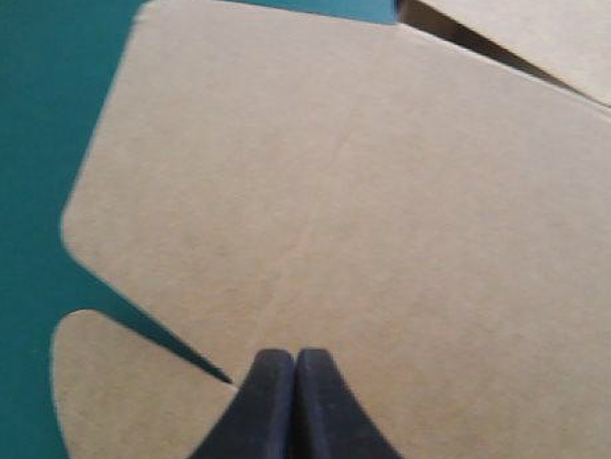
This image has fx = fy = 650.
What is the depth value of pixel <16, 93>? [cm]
42 cm.

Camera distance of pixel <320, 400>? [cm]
10 cm.

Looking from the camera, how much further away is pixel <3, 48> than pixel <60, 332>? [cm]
8 cm.

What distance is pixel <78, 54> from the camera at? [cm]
41 cm.

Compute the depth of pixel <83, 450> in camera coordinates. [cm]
33 cm.

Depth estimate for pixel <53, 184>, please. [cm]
39 cm.

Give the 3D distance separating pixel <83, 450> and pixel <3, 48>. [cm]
27 cm.

